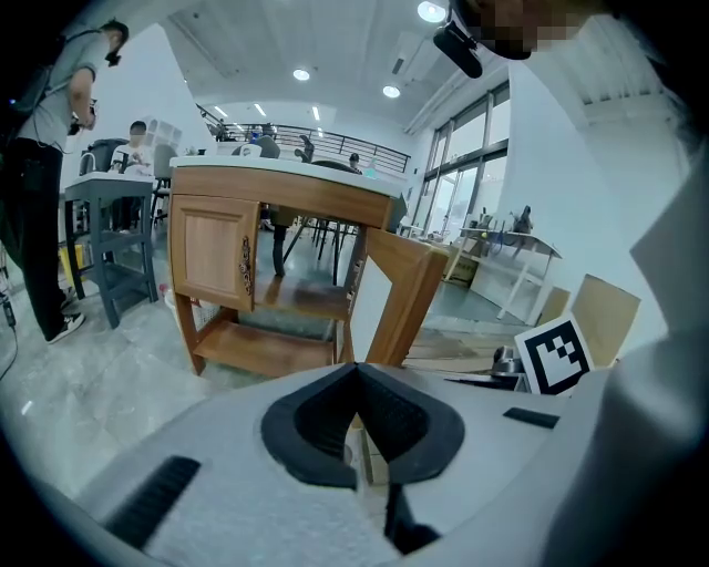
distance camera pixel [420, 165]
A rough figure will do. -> Close to 194 in.
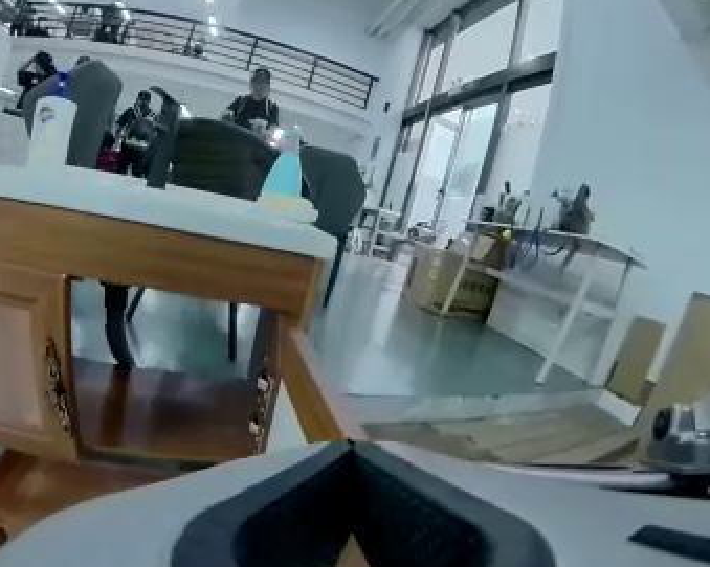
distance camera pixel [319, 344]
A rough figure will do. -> Close to 49 in.
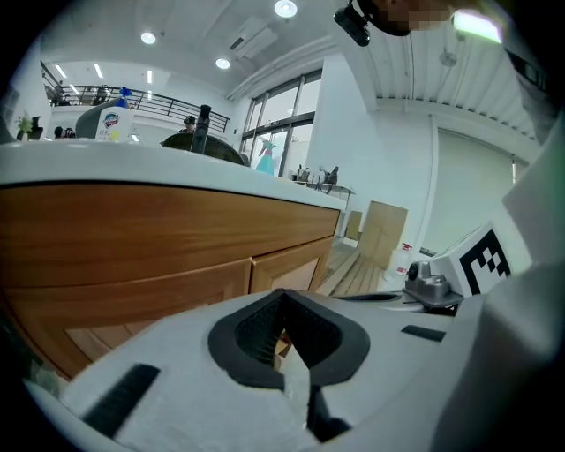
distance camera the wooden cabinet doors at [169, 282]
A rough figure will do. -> Close to 3 in.
